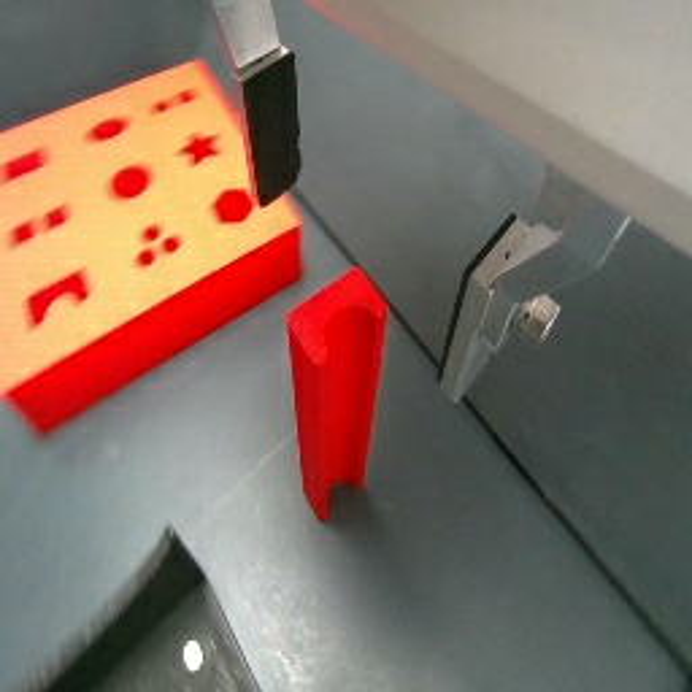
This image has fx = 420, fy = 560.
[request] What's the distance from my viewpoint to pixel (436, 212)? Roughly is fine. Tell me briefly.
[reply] About 13 inches from the camera.
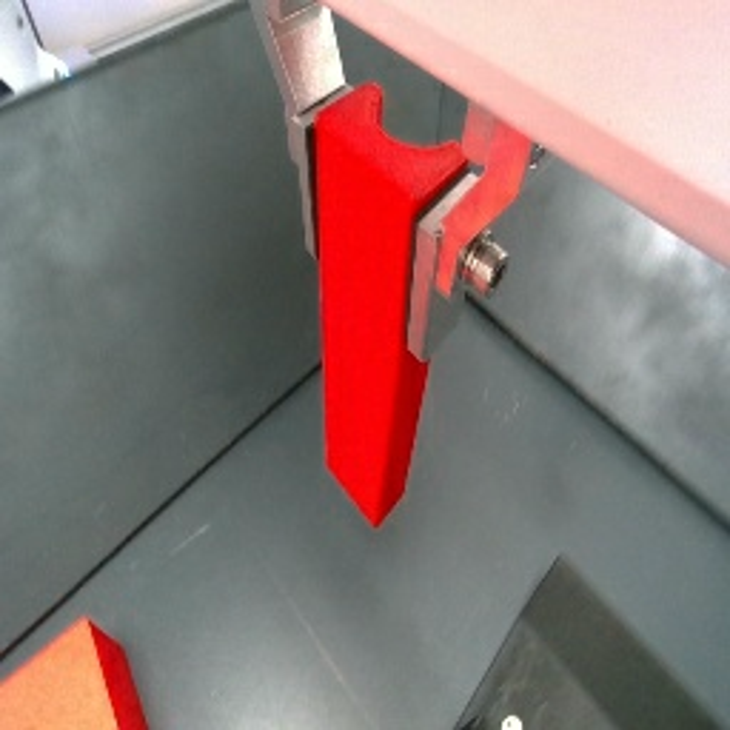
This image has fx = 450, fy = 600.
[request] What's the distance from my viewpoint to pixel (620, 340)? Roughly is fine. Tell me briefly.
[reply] About 14 inches from the camera.
